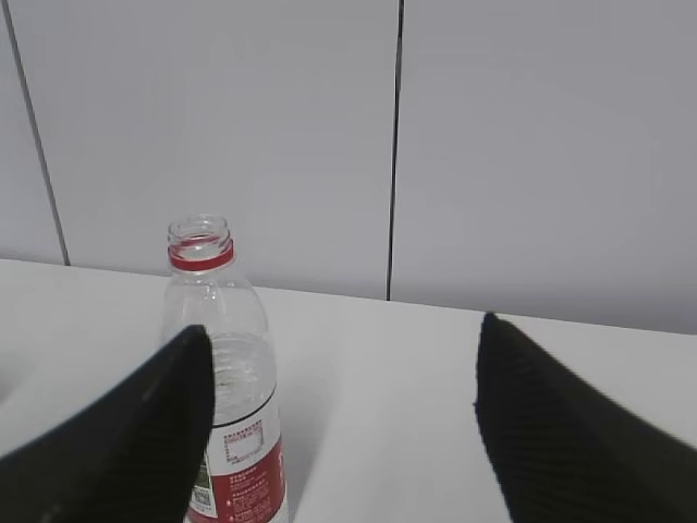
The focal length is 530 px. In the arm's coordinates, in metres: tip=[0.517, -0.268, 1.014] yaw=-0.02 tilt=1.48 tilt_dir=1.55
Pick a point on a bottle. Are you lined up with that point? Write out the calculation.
Bottle: pixel (241, 484)
Spot straight below the gripper: below the picture
Gap right in the picture ≈ -0.049 m
Gap up in the picture ≈ 0.106 m
Picture right, in the arm's axes = (cos(yaw), sin(yaw)) = (cos(-0.02), sin(-0.02)) = (1.000, -0.020)
Picture up, in the arm's axes = (-sin(yaw), cos(yaw)) = (0.020, 1.000)
Move = gap right * picture right + gap up * picture up = -0.049 * (1.000, -0.020) + 0.106 * (0.020, 1.000) = (-0.047, 0.107) m
New position = tip + move = (0.517, -0.268) + (-0.047, 0.107) = (0.470, -0.161) m
Distance to move = sqrt((-0.047)^2 + 0.107^2) = 0.117 m
Lined up (within 0.02 m)? 0.117 >= 0.02, so no
